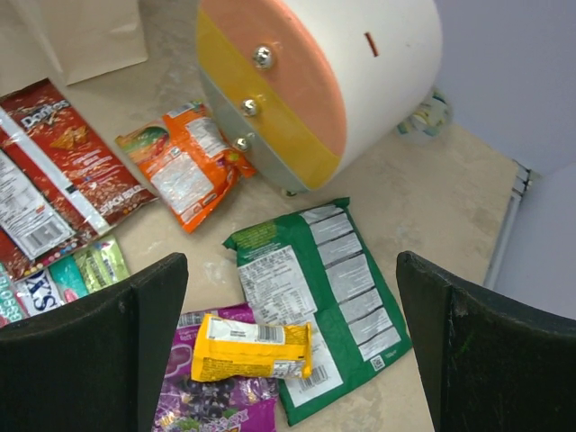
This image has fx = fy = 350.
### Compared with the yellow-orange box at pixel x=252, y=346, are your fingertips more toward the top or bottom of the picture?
Top

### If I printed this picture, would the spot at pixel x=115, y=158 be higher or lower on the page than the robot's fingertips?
Higher

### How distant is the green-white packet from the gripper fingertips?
Approximately 320 millimeters

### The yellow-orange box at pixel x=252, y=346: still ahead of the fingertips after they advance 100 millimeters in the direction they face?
No

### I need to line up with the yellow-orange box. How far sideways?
42 millimeters to the left

